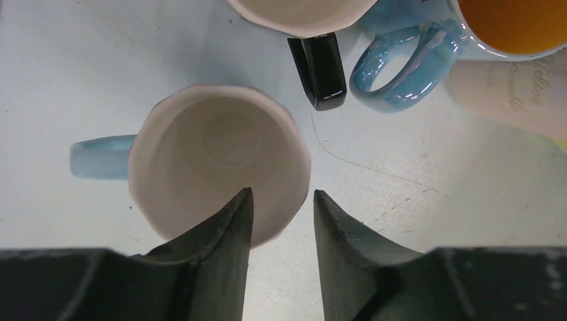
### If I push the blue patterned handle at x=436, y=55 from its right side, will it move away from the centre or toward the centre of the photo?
Toward the centre.

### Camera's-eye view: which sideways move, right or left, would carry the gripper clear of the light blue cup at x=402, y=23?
Left.

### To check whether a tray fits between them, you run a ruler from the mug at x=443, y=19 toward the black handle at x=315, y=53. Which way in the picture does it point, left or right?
Left.

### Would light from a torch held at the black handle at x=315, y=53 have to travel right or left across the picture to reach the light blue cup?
Right.

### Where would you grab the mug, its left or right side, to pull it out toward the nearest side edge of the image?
Right.

